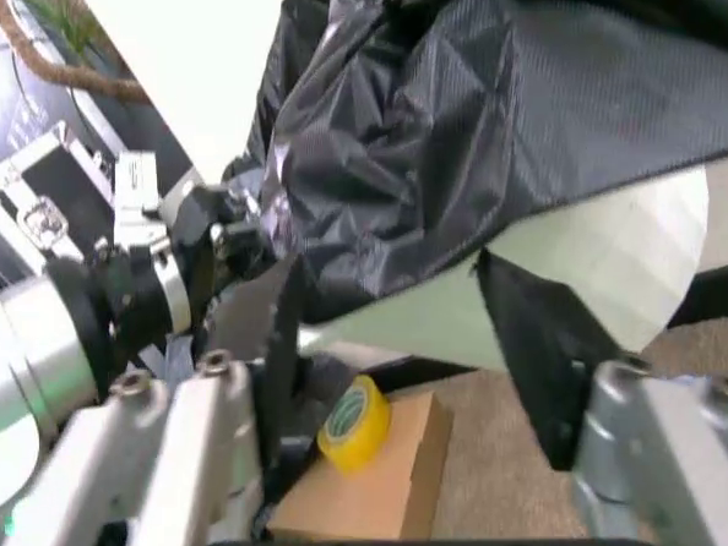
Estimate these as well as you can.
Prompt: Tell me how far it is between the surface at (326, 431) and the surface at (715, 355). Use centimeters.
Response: 51.2

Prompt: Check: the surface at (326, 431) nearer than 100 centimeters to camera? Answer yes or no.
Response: Yes

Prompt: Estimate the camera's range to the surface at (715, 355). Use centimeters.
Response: 45.8

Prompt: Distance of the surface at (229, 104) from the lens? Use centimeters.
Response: 60.6

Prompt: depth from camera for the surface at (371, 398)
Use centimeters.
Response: 63.7

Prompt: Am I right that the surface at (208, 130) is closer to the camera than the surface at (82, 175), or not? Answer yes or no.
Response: Yes

